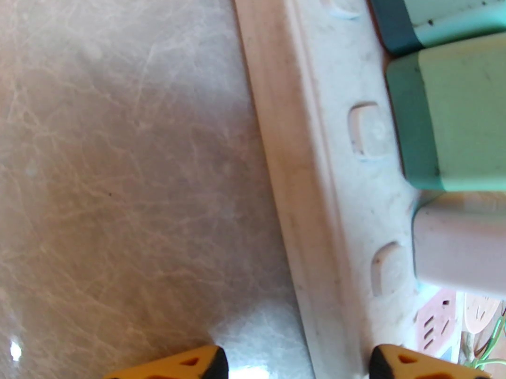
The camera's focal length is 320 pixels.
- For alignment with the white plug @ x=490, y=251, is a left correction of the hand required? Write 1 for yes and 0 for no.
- 0
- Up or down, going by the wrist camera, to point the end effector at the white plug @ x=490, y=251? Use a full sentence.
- For the fingers to point right at the white plug @ x=490, y=251, the wrist-cam view says move up.
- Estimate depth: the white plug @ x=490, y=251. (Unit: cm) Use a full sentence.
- The white plug @ x=490, y=251 lies at roughly 7.5 cm from the camera.
